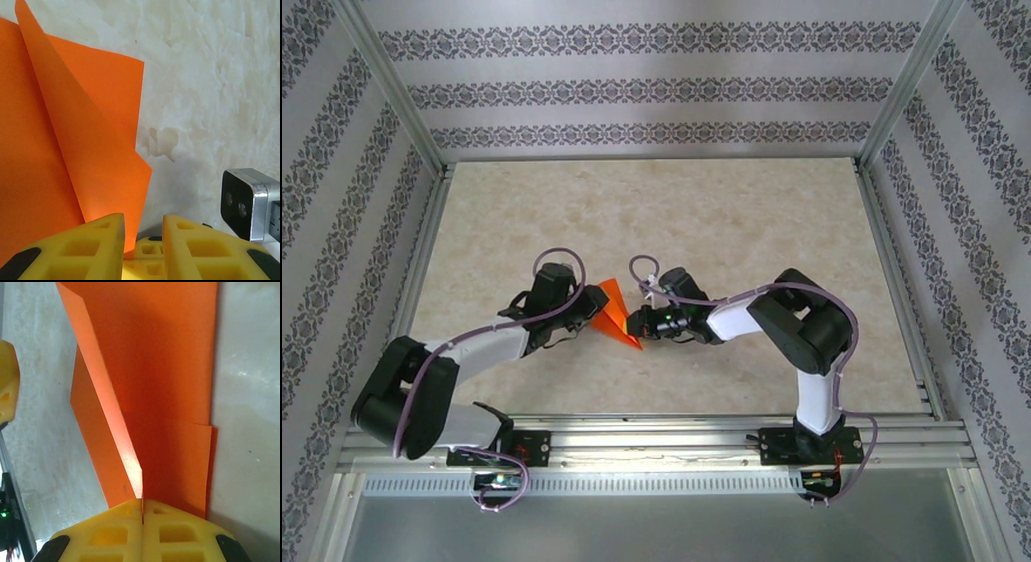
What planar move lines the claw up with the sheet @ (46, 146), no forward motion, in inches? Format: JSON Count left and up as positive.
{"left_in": 2.0, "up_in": 0.7}

